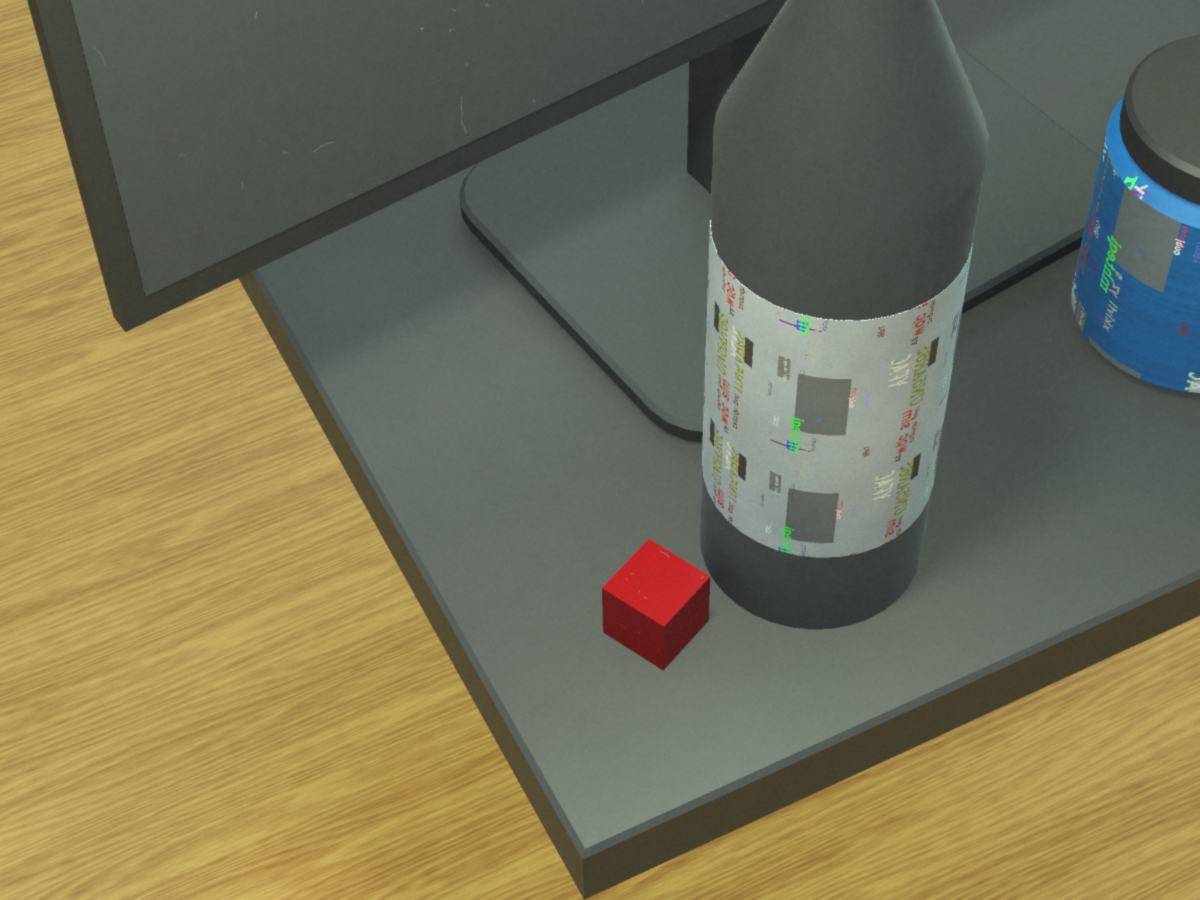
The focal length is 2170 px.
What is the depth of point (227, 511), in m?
1.69
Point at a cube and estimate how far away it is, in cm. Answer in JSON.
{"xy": [655, 604], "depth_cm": 69.7}
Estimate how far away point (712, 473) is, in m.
0.70
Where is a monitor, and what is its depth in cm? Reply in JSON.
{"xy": [439, 91], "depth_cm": 68.5}
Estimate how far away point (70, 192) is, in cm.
192.4
